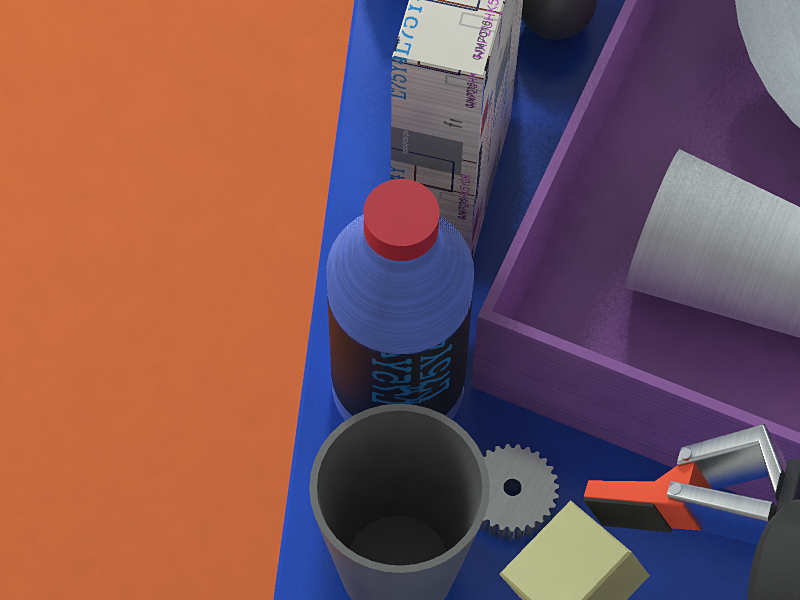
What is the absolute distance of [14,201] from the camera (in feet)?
6.607

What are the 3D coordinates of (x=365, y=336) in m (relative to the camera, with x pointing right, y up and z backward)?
(-0.014, -0.015, -0.888)

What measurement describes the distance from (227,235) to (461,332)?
3.634 feet

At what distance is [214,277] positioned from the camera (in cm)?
198.1

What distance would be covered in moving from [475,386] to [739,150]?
18.1cm

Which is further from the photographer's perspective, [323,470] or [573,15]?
[573,15]

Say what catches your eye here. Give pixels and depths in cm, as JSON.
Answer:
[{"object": "box", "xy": [454, 101], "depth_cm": 88.3}, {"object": "gear", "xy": [528, 487], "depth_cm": 96.1}]

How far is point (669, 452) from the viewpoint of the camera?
0.968 metres

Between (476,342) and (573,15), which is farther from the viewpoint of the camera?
(573,15)

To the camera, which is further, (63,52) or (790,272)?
(63,52)

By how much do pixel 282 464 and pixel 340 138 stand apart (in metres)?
0.877

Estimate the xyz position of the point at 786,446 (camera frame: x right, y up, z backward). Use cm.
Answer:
(16.3, -6.2, -91.3)

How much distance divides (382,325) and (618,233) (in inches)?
7.60

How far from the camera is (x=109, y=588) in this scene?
1849 millimetres

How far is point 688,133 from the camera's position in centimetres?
105.5

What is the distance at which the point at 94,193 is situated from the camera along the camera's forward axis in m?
2.018

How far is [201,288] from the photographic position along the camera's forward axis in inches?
77.78

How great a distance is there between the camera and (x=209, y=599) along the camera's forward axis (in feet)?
6.055
